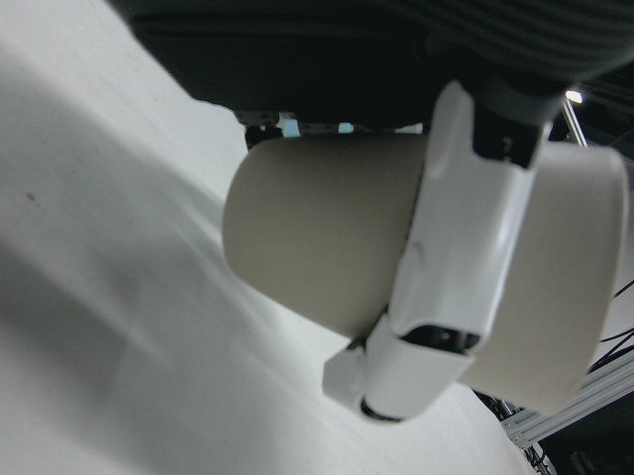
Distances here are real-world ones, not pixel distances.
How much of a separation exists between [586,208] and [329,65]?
0.060 m

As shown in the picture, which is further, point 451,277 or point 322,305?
point 322,305

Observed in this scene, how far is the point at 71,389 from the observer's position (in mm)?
107

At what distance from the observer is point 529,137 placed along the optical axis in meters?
0.071

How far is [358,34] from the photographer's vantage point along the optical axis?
0.076 metres

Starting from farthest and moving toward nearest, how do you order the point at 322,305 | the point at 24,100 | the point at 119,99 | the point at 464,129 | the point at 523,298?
the point at 119,99 → the point at 24,100 → the point at 322,305 → the point at 523,298 → the point at 464,129

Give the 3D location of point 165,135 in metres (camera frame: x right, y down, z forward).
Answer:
(-0.085, -0.056, 0.256)

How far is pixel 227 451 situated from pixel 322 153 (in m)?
0.095

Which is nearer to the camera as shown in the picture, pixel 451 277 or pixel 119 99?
pixel 451 277

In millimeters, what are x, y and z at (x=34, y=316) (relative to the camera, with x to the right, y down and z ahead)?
(-68, 19, 109)

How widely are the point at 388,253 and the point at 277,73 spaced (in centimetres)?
4.6

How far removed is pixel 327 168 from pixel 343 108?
0.017 metres

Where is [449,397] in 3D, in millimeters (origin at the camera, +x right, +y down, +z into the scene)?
(156, 193, 546)

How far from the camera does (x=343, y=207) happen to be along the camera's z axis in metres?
0.112

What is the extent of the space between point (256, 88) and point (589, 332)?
0.087m

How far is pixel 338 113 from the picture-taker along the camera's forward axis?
0.112m

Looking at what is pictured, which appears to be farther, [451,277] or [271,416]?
[271,416]

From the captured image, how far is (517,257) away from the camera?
0.094 metres

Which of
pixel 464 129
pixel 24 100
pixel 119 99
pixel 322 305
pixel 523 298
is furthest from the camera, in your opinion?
pixel 119 99

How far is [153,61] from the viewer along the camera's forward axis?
0.316 meters

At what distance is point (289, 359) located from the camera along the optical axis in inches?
8.65

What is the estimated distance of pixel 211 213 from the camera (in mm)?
245

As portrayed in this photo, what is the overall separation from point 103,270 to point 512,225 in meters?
0.119
